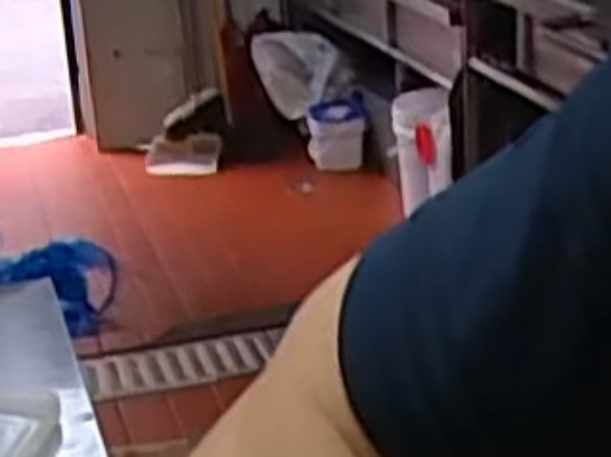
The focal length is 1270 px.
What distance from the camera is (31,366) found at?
118.6cm

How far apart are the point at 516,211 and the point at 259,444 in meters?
0.102

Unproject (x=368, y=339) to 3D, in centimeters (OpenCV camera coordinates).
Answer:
(1.7, 3.0, 35.5)

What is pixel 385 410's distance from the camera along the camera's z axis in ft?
1.130

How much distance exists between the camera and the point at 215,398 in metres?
2.586

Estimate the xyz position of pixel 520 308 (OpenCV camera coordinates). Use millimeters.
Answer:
(53, 20, 316)

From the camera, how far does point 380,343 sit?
35.1cm

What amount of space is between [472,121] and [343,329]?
257.1 cm

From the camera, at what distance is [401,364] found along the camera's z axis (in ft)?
1.129

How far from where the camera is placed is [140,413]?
2447mm

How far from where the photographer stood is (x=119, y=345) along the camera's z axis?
282.8 cm

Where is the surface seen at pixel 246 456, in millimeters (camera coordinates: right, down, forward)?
(-17, 64, 363)

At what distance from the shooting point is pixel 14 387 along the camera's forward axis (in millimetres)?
1143

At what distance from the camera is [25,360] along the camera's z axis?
47.03 inches
